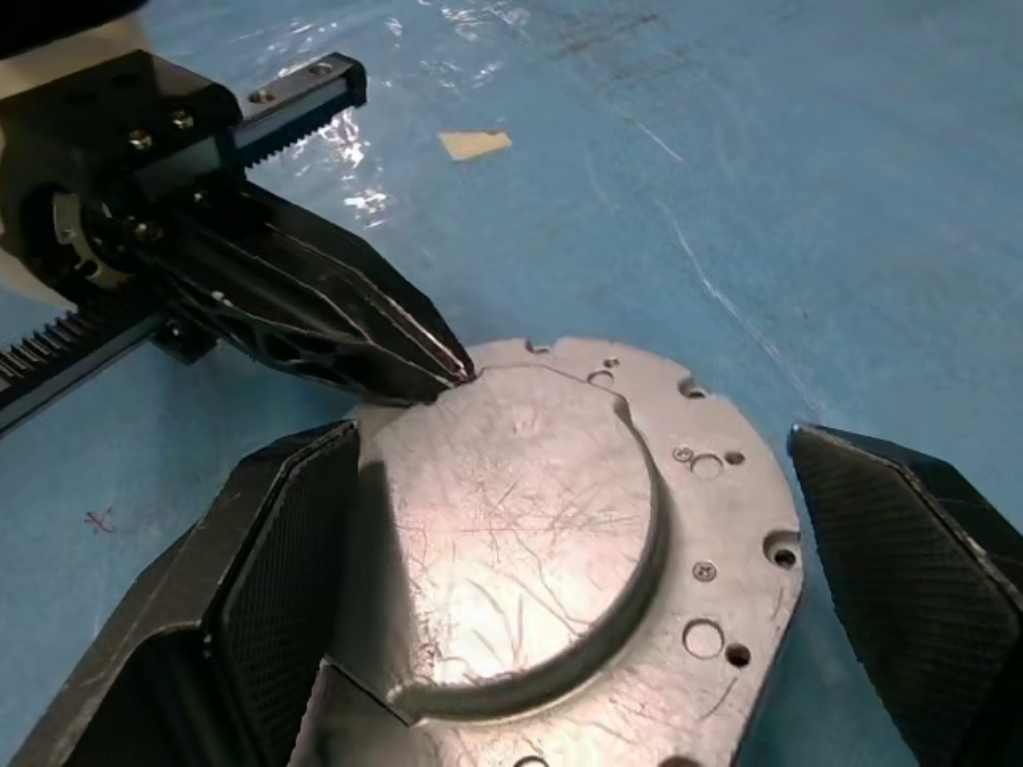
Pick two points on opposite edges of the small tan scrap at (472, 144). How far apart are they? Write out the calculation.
Physical size ≈ 2.9 cm
Endpoints: (443, 146), (510, 143)
Size in the image = √((510 − 443)² + (146 − 143)²) = 67 px
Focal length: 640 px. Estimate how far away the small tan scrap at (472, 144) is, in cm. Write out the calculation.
Distance from the camera = focal length × physical size / size in the image = 640 × 2.9 / 67 = 27.7 cm
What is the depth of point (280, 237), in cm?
13.0
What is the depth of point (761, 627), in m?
0.084
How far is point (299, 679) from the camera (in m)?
0.076
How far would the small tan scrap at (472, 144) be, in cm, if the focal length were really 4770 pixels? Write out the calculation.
Distance from the camera = focal length × physical size / size in the image = 4770 × 2.9 / 67 = 206.5 cm
